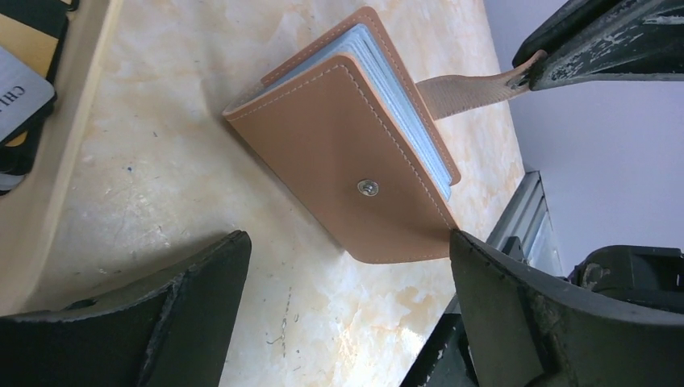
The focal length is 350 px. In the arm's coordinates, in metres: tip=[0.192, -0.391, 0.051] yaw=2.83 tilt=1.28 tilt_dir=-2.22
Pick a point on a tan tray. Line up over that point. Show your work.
Tan tray: pixel (31, 205)
Going straight down, the gripper lands at: (288, 245)
Offset right in the image ≈ -0.100 m
Offset up in the image ≈ 0.001 m
Image right, in the arm's axes = (cos(yaw), sin(yaw)) = (cos(2.83), sin(2.83)) = (-0.952, 0.307)
Image up, in the arm's axes = (-sin(yaw), cos(yaw)) = (-0.307, -0.952)
Move = offset right × image right + offset up × image up = -0.100 × (-0.952, 0.307) + 0.001 × (-0.307, -0.952) = (0.095, -0.032) m
Goal = tip + move = (0.192, -0.391) + (0.095, -0.032) = (0.287, -0.423) m
Distance to move = √(0.095² + (-0.032)²) = 0.100 m
Lined up to begin with (within 0.02 m)? 0.100 ≥ 0.02, so no
